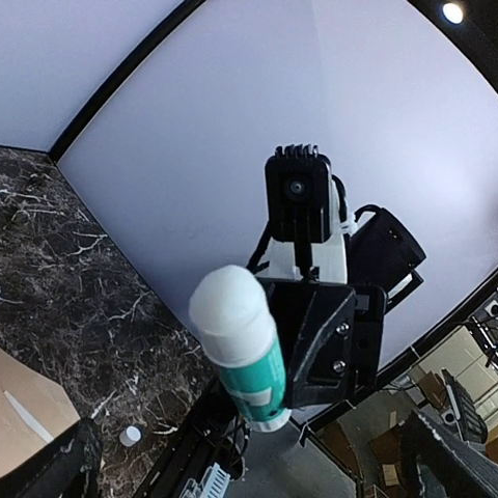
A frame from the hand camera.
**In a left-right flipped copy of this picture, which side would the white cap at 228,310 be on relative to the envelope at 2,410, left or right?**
Left

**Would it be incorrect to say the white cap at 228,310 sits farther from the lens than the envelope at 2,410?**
Yes

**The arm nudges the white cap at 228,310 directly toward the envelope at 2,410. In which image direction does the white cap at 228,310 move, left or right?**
Left

